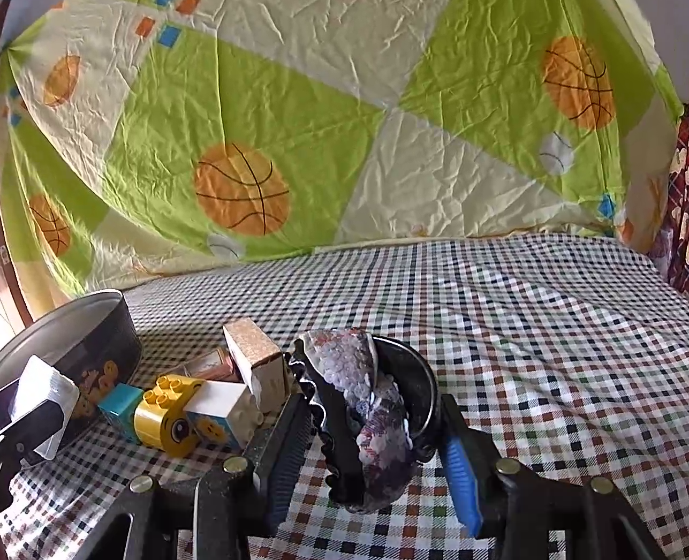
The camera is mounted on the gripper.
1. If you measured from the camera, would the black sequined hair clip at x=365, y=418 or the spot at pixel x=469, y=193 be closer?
Closer: the black sequined hair clip at x=365, y=418
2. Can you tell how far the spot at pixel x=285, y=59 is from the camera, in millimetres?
It's 397 millimetres away.
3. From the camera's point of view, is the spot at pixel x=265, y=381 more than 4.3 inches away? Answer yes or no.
yes
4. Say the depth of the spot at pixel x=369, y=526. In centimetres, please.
12.5 centimetres, roughly.
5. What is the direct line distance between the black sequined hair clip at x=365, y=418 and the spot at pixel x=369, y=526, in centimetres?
That's roughly 7.9 centimetres.
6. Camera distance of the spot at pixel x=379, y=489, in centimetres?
It's 8.4 centimetres away.
